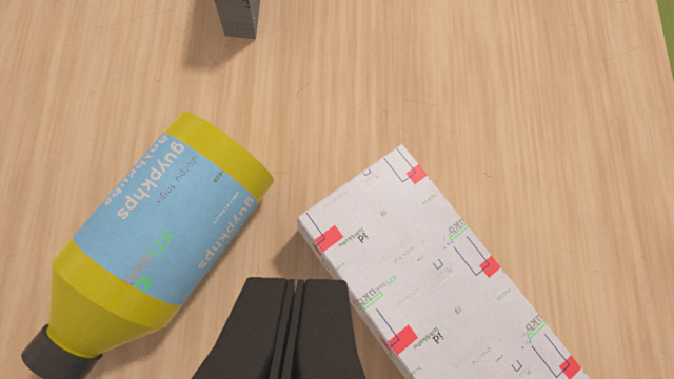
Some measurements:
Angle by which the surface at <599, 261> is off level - 0 degrees
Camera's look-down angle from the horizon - 75 degrees
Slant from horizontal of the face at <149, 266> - 30 degrees
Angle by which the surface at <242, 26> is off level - 90 degrees
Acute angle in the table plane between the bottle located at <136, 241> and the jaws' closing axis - 58 degrees
